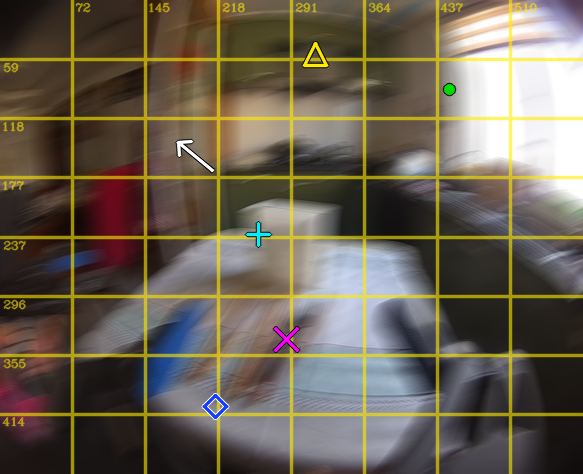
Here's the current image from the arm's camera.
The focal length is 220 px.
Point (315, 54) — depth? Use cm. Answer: 159.5 centimeters
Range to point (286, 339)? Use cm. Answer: 32.4 centimeters
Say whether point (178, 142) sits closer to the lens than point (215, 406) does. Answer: no
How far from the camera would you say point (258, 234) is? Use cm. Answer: 43.8 centimeters
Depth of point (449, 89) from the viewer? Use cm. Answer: 110.4 centimeters
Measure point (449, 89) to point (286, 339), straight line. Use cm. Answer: 199.0 centimeters
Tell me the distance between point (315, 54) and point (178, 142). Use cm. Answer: 159.6 centimeters
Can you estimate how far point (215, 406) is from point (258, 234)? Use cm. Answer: 31.5 centimeters
